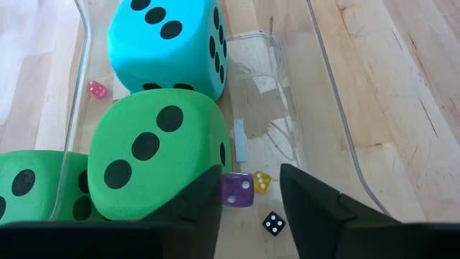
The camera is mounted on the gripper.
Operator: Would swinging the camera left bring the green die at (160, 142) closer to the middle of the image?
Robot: yes
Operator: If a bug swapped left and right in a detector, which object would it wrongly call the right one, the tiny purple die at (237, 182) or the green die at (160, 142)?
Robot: the green die
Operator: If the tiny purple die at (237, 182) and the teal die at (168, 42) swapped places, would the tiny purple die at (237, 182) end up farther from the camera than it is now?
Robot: yes
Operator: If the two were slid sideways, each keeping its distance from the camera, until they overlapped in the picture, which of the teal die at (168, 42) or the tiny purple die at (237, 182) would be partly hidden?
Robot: the teal die
